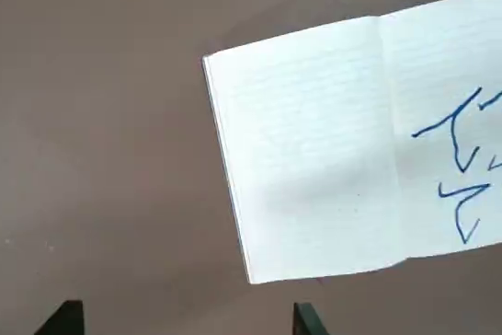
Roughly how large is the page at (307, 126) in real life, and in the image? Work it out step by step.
Physical size ≈ 21.4 cm
Opposite edges: (289, 34), (337, 273)
Size in pixels = sqrt((337 - 289)^2 + (273 - 34)^2) = 244 px
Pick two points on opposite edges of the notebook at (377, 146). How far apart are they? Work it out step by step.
Physical size ≈ 21.2 cm
Opposite edges: (350, 20), (402, 259)
Size in pixels = sqrt((402 - 350)^2 + (259 - 20)^2) = 245 px
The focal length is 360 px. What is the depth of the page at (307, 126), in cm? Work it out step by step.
Depth = focal length * physical size / size in pixels = 360 * 21.4 / 244 = 31.6 cm
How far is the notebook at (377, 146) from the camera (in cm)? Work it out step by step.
Depth = focal length * physical size / size in pixels = 360 * 21.2 / 245 = 31.2 cm
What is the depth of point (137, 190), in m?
0.33
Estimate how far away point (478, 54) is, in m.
0.28
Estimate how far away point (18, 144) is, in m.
0.33
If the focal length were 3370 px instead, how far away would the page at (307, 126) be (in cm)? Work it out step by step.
Depth = focal length * physical size / size in pixels = 3370 * 21.4 / 244 = 295.6 cm
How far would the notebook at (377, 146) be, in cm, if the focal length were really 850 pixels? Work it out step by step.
Depth = focal length * physical size / size in pixels = 850 * 21.2 / 245 = 73.6 cm
